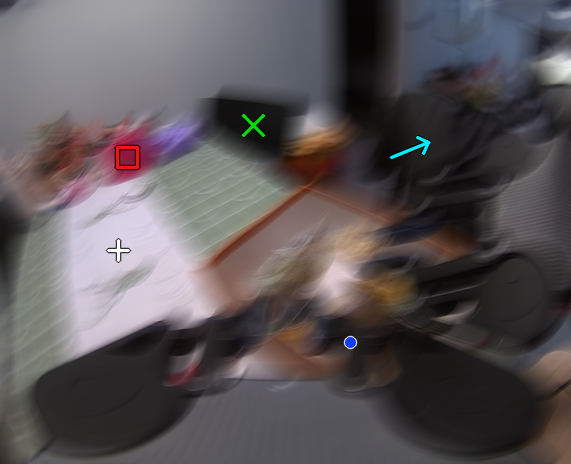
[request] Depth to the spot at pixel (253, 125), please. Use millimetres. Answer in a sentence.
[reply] The spot at pixel (253, 125) appears at a camera distance of 754 mm.
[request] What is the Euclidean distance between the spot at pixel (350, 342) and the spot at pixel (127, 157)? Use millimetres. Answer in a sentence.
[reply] The Euclidean distance from the spot at pixel (350, 342) to the spot at pixel (127, 157) measures 778 mm.
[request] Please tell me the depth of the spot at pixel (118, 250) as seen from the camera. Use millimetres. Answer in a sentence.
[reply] Along the camera's viewing axis, the spot at pixel (118, 250) is 465 mm out.
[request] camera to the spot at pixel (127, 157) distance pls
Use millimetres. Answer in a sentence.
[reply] The spot at pixel (127, 157) has a depth from the camera of 636 mm.
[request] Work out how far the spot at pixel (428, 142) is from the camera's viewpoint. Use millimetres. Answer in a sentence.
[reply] The spot at pixel (428, 142) lies at roughly 601 mm from the camera.
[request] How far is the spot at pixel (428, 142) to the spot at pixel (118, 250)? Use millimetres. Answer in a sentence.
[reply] The 3D distance between the spot at pixel (428, 142) and the spot at pixel (118, 250) comes to 782 mm.
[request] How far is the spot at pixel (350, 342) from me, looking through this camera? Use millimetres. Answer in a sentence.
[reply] From the lens, the spot at pixel (350, 342) is about 81 mm away.
